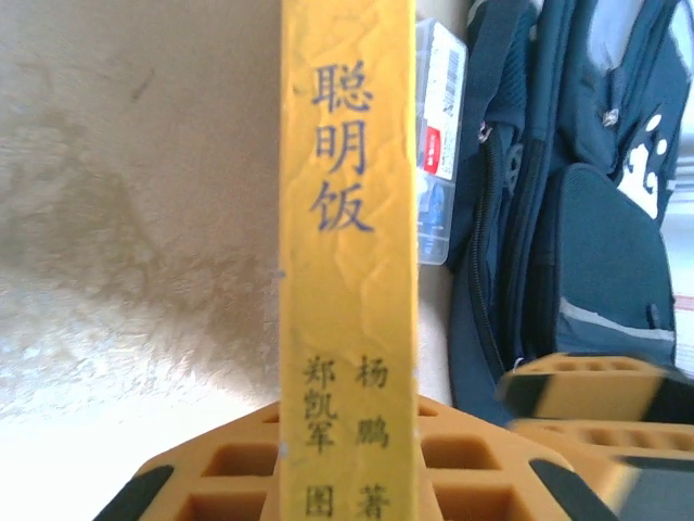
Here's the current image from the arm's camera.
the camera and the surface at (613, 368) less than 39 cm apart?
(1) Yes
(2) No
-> (1) Yes
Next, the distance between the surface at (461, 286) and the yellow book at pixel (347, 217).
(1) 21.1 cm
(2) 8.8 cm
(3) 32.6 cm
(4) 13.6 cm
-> (1) 21.1 cm
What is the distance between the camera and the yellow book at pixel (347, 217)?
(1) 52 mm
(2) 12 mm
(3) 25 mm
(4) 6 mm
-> (1) 52 mm
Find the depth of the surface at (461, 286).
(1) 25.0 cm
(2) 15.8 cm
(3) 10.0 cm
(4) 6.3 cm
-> (1) 25.0 cm
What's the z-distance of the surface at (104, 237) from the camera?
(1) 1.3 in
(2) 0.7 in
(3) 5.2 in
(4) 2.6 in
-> (3) 5.2 in
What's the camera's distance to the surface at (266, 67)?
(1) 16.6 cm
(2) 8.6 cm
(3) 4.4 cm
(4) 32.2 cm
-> (1) 16.6 cm
